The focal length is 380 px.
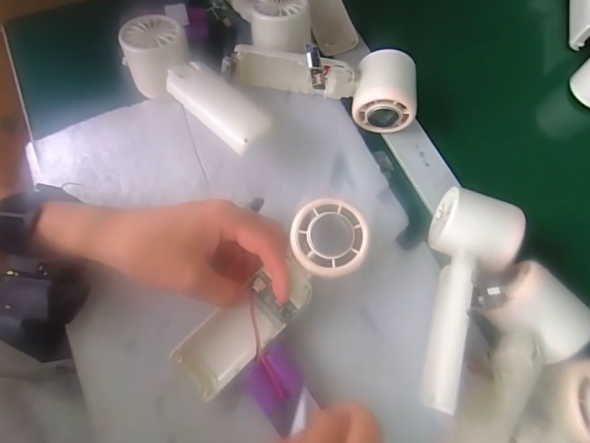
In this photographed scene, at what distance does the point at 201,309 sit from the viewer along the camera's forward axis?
0.304 metres

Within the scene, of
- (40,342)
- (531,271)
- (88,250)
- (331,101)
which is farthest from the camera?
(40,342)

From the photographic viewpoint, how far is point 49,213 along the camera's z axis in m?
0.250

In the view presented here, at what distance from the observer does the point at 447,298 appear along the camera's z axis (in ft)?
0.874

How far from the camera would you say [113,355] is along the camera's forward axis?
0.920ft

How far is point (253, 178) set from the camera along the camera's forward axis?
0.328 m

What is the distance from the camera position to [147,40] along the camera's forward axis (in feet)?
1.024

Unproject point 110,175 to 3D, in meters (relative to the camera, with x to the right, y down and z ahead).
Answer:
(-0.159, -0.040, 0.326)

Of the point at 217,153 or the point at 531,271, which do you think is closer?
the point at 531,271

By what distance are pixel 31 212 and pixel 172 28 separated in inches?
7.34

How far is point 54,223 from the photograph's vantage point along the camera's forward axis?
248 mm

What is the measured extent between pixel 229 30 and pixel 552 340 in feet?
1.293

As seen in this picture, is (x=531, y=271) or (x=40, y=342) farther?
(x=40, y=342)

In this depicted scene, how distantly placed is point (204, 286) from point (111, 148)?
16.6 centimetres

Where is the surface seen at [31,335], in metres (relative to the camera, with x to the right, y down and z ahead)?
(-0.261, 0.112, 0.385)

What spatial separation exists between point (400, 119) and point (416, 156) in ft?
0.133

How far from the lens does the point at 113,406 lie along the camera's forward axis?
0.269 m

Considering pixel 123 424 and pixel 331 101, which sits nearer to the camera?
pixel 123 424

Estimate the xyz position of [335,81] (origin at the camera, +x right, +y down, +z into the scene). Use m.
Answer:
(0.036, -0.126, 0.329)

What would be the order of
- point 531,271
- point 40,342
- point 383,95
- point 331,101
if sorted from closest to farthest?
point 531,271, point 383,95, point 331,101, point 40,342

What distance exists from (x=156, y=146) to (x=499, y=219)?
28.9 centimetres

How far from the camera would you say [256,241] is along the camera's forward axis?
0.256 m

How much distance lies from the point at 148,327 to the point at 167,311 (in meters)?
0.017
